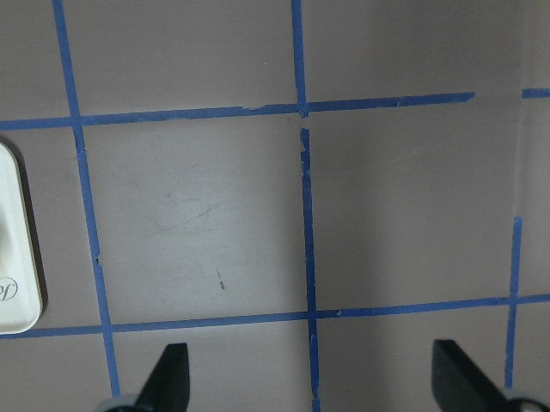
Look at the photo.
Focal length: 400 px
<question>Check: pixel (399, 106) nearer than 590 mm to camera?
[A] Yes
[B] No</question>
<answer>[A]</answer>
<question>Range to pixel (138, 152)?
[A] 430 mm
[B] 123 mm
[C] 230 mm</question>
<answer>[A]</answer>
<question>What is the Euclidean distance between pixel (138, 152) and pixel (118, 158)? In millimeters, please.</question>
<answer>23 mm</answer>
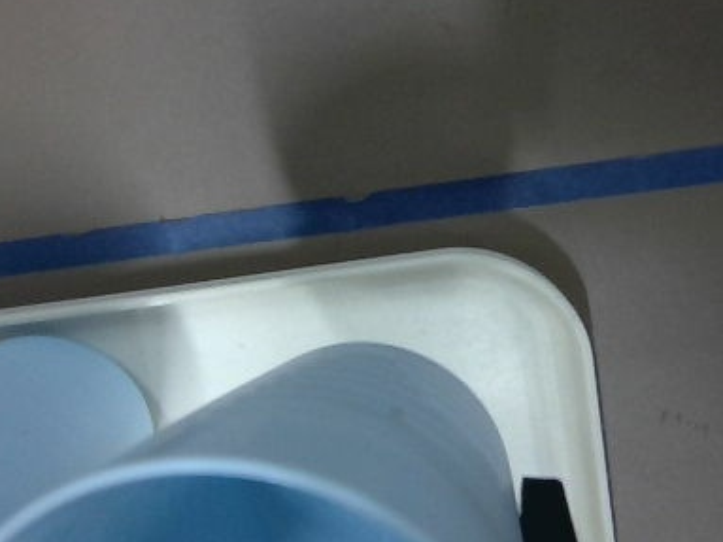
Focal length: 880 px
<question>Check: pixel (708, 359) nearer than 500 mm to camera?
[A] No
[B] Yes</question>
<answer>[B]</answer>
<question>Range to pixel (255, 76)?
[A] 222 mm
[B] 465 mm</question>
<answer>[A]</answer>
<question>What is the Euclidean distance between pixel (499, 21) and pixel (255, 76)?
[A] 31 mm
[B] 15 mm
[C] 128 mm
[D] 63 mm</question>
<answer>[D]</answer>
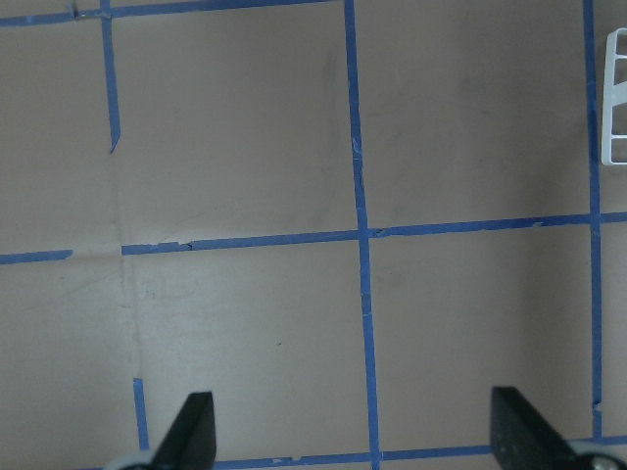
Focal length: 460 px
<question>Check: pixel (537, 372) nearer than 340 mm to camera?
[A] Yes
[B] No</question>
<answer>[B]</answer>
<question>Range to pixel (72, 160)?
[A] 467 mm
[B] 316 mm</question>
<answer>[A]</answer>
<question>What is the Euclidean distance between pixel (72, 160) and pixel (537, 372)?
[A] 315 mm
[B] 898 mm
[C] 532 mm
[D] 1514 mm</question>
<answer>[C]</answer>
